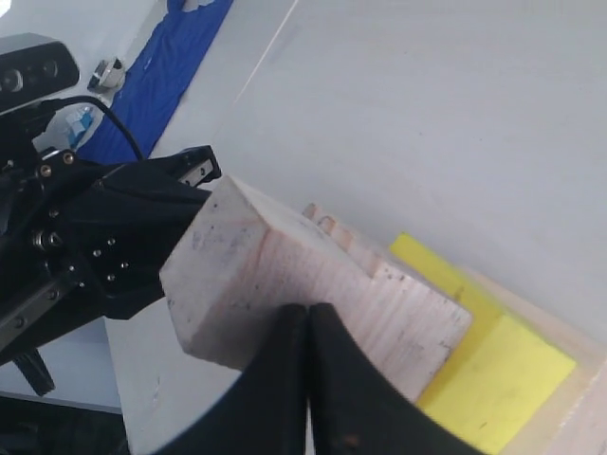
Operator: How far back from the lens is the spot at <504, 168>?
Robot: The z-distance from the camera to the spot at <504, 168> is 34.6 centimetres.
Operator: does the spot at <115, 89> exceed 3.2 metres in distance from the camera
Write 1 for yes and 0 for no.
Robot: 0
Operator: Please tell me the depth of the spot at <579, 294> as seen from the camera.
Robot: From the viewpoint of this photo, the spot at <579, 294> is 27.2 centimetres away.
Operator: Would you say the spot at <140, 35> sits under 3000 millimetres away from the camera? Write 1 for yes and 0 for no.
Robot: 1
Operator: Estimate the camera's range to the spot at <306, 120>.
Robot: The range from the camera to the spot at <306, 120> is 58.5 centimetres.
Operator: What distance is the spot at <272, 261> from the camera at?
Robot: The distance between the lens and the spot at <272, 261> is 11.5 centimetres.
